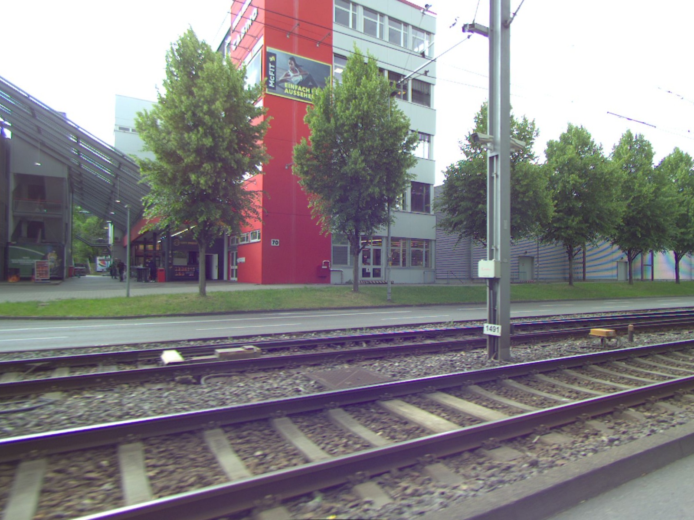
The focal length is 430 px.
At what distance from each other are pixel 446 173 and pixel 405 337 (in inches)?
866

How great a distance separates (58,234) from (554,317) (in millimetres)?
42092

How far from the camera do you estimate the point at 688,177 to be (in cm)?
4295

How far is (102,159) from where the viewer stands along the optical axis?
30.6 m

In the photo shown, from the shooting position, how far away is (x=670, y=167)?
4365cm

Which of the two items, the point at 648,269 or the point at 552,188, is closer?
the point at 552,188

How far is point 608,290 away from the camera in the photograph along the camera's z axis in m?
33.3

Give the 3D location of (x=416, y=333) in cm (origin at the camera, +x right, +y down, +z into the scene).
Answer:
(152, 156, 939)

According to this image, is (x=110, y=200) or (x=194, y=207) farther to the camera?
(x=110, y=200)

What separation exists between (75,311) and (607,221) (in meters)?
36.8

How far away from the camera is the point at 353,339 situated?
8.64 m

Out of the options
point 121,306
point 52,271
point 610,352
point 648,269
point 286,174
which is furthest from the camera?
point 648,269

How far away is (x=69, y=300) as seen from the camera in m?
17.1

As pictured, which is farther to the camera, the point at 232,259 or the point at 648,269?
the point at 648,269

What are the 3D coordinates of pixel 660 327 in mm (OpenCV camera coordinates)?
(7751, 1613, 10674)

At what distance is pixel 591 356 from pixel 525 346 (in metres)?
1.08

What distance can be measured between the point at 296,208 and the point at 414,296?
35.1 feet

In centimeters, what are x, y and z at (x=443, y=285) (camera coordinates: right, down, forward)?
(633, 164, 2825)

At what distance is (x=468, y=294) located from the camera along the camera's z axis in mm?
26705

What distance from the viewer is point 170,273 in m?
33.9

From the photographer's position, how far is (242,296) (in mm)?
20218

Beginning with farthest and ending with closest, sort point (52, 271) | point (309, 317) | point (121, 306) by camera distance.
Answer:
point (52, 271)
point (121, 306)
point (309, 317)

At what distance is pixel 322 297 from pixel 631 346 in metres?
15.5
